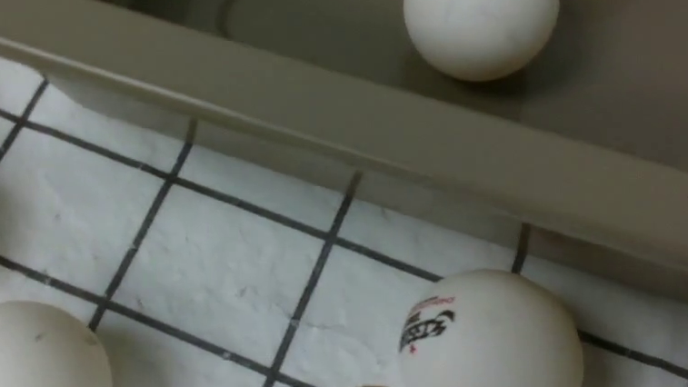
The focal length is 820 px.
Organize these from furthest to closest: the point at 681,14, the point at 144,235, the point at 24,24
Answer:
the point at 681,14
the point at 144,235
the point at 24,24

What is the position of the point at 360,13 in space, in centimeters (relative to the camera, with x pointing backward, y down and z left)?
(-25.1, -5.4, -0.5)

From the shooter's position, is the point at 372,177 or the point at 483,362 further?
the point at 372,177

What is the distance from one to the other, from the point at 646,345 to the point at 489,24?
89 millimetres

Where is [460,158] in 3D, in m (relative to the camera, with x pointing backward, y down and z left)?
(-0.131, -0.005, -0.018)

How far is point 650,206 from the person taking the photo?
0.419 feet

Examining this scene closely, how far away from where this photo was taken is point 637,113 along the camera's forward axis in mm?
236

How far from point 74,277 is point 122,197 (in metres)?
0.026

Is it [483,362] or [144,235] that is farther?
[144,235]

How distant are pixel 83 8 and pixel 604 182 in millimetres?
92

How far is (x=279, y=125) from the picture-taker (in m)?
0.133

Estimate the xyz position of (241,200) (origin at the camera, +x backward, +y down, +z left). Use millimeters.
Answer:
(-225, 2, 28)

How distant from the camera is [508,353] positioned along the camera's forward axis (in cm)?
17.2

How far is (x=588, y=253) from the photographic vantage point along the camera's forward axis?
197 millimetres

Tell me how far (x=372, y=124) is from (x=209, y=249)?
3.86 inches

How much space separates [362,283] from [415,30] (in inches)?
2.70

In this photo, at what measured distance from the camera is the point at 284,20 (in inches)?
9.84

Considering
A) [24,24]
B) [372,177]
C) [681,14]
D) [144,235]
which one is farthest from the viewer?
[681,14]

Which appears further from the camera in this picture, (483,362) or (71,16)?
(483,362)

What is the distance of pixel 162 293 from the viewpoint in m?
0.213

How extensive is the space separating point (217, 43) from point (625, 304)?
0.130m

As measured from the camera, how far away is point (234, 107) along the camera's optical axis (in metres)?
0.135

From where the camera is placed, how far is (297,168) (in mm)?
212
